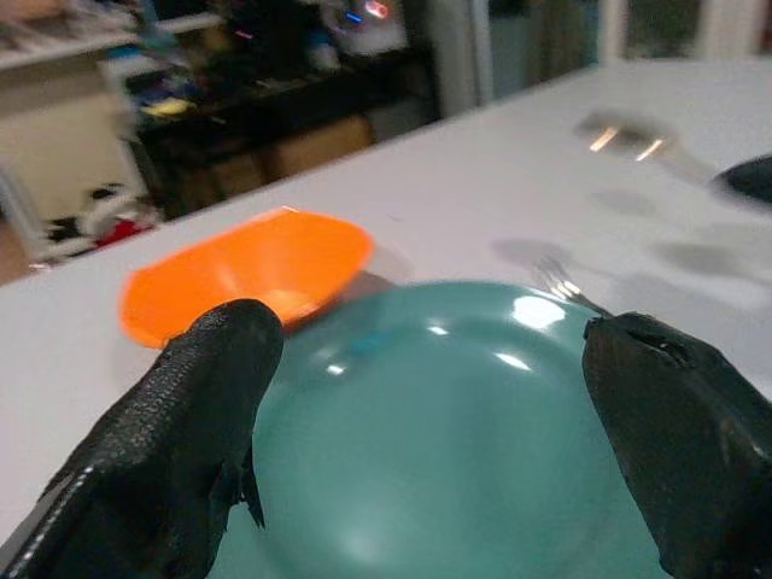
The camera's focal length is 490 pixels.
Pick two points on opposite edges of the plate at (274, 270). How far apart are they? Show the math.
Real size ≈ 17.0 cm
Opposite edges: (129, 336), (363, 231)
Apparent size = √((363 - 129)² + (336 - 231)²) = 256 px
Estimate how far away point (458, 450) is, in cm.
23.9
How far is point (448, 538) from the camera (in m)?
0.204
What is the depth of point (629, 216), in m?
0.419
